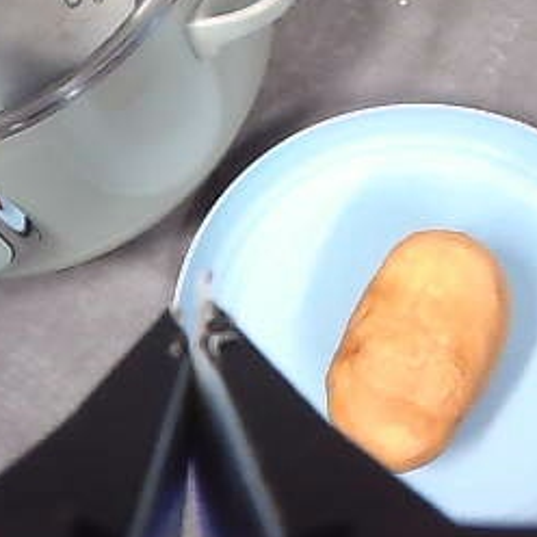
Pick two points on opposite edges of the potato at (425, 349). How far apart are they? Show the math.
Physical size ≈ 5.1 cm
Edges: (356, 310), (484, 383)
Apparent size = √((484 - 356)² + (383 - 310)²) = 147 px
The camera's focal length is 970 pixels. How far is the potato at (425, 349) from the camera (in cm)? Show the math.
Distance = focal length · physical size / apparent size = 970 · 5.1 / 147 = 33.7 cm
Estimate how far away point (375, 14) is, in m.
0.483
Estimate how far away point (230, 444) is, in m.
0.094
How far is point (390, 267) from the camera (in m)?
0.368
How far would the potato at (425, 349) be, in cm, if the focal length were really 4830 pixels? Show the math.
Distance = focal length · physical size / apparent size = 4830 · 5.1 / 147 = 167.6 cm
